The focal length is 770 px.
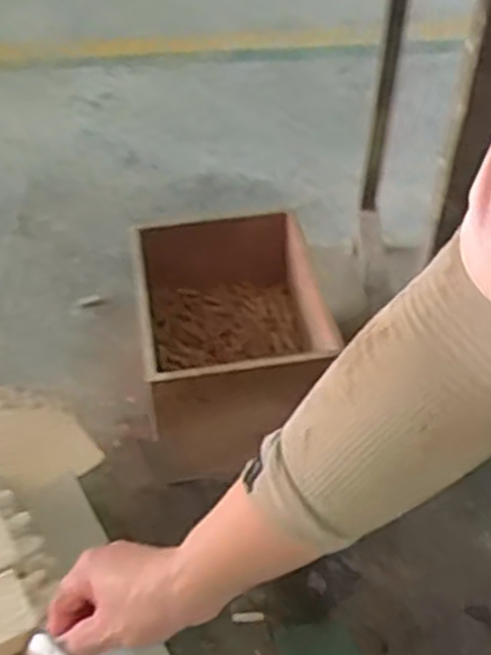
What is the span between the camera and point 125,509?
112.5cm

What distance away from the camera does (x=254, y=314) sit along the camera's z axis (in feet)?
4.254

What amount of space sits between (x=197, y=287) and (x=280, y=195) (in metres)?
0.447

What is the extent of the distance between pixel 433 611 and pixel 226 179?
1.032m

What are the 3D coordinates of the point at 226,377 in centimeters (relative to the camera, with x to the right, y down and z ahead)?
(-2.5, 6.5, 100.9)

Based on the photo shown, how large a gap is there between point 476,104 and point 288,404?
484 millimetres

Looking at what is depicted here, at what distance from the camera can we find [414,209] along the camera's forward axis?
150.5cm

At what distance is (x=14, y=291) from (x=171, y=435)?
58.5 cm

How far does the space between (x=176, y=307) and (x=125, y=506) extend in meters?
0.352

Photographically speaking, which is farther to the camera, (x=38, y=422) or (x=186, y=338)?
(x=186, y=338)

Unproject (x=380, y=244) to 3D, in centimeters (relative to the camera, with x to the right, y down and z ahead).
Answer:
(26.0, -16.2, 150.7)

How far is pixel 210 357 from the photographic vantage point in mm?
1253

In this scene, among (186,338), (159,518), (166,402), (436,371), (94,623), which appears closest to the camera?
(436,371)

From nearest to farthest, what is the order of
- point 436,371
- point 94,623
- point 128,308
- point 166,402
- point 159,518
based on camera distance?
1. point 436,371
2. point 94,623
3. point 166,402
4. point 159,518
5. point 128,308

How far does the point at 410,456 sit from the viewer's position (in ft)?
1.131

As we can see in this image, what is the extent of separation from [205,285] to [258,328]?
0.126 metres

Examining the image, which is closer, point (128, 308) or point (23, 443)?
point (23, 443)

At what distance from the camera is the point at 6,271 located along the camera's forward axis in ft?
4.974

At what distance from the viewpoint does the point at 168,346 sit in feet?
4.097

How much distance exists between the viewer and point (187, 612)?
1.437 ft

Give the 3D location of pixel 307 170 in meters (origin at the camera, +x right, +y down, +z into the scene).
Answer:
(0.136, -0.346, 1.708)

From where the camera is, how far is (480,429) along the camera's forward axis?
33.2 centimetres

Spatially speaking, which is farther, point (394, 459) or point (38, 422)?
point (38, 422)
